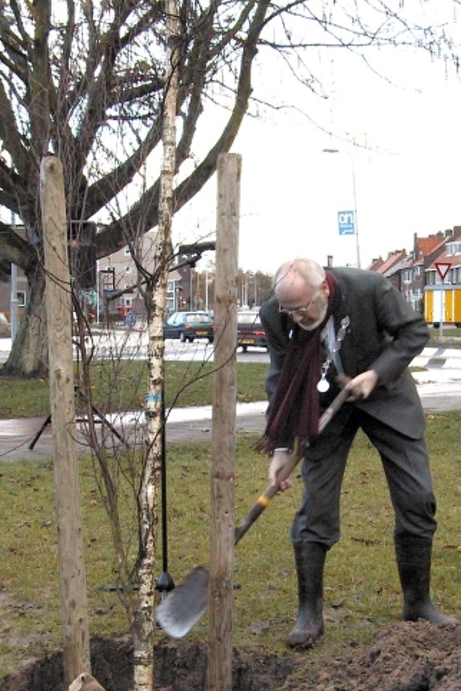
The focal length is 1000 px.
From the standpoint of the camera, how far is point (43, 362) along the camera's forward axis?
18935 millimetres

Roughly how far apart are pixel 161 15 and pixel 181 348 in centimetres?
146

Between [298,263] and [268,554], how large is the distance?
2.51 metres

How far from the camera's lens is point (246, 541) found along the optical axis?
21.0 ft

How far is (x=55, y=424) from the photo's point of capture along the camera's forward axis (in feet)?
13.1

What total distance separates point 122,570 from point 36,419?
32.7 feet

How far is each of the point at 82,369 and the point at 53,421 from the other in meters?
0.24

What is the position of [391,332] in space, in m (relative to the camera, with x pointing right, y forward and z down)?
(0.72, 4.43, -0.06)

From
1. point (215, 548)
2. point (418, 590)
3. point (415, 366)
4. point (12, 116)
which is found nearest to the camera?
point (215, 548)

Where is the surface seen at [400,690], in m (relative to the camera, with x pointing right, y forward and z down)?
(0.55, 3.19, 1.11)

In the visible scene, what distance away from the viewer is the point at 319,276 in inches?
164

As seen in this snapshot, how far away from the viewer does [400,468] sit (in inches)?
176

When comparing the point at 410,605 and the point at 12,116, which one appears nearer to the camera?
the point at 410,605

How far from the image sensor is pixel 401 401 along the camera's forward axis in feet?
14.7

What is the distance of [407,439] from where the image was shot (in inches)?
176

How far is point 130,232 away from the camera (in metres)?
4.00

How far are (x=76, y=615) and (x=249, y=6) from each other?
3.36m

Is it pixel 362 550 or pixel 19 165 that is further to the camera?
pixel 19 165

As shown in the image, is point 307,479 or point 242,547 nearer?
point 307,479

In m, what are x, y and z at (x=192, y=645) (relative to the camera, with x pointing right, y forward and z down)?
(-0.17, 4.55, 1.38)

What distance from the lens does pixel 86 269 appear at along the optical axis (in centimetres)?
408

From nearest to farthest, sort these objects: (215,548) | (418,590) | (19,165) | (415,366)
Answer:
(215,548) → (418,590) → (19,165) → (415,366)

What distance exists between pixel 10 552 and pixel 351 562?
2095 millimetres
